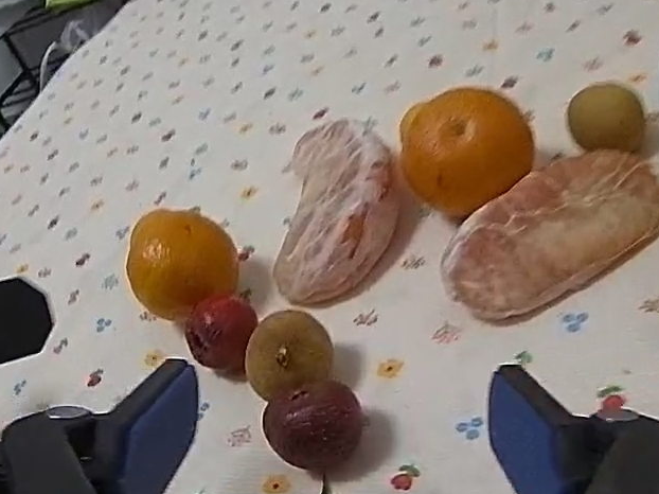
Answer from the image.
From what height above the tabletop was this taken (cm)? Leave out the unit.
17.2
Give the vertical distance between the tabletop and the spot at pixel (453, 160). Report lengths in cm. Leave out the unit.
2.9
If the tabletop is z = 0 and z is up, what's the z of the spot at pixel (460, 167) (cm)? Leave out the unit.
2.7
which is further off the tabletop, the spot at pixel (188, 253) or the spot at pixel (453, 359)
spot at pixel (188, 253)
